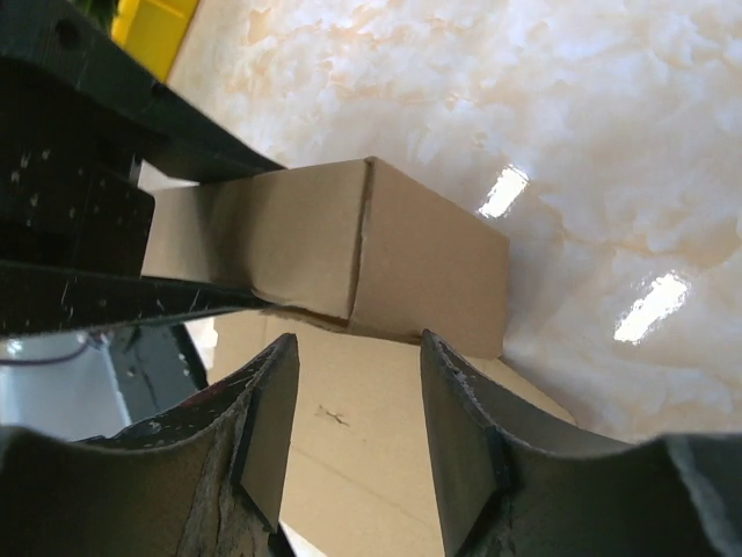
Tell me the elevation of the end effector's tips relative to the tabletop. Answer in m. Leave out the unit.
0.084

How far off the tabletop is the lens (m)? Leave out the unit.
0.195

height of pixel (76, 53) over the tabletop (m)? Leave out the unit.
0.160

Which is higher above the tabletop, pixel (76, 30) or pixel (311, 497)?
pixel (76, 30)

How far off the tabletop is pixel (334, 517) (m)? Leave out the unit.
0.000

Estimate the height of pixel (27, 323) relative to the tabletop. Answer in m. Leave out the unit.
0.164

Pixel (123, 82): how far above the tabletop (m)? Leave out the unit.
0.146

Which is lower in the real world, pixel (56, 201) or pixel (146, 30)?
pixel (146, 30)

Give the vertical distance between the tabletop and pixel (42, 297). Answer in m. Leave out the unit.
0.161

